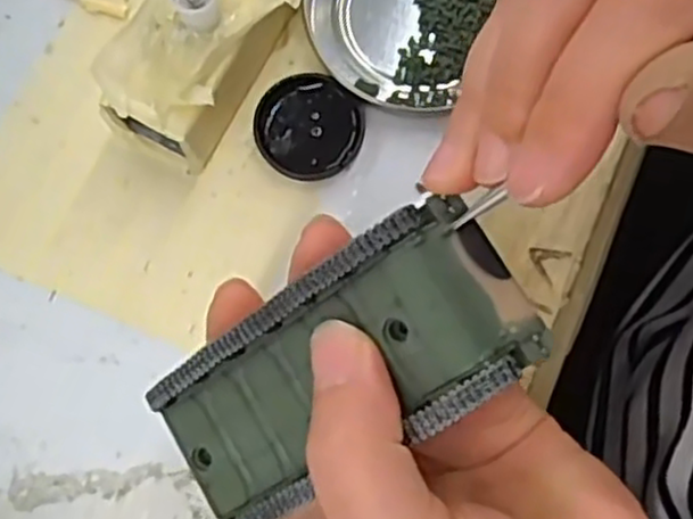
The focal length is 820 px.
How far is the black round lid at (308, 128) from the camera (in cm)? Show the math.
Edge pixels: (252, 128), (365, 128)
True span ~ 3.7 cm
Apparent span = 365 - 252 = 113 px
Distance from the camera = focal length * true span / apparent span = 820 * 3.7 / 113 = 26.8 cm
